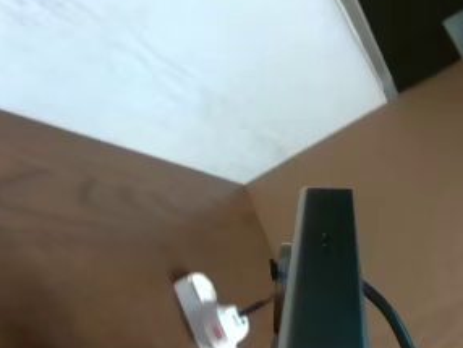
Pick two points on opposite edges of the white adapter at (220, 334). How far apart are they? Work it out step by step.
Physical size ≈ 6.7 cm
Opposite edges: (198, 344), (247, 323)
Apparent size = √((247 − 198)² + (344 − 323)²) = 53 px
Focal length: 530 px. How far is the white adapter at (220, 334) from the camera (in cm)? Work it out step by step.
Distance from the camera = focal length × physical size ÷ apparent size = 530 × 6.7 ÷ 53 = 67.0 cm
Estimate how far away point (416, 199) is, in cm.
100.4
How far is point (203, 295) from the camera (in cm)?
69.2
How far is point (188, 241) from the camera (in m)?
0.80
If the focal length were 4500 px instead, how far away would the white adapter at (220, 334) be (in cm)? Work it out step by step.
Distance from the camera = focal length × physical size ÷ apparent size = 4500 × 6.7 ÷ 53 = 568.9 cm
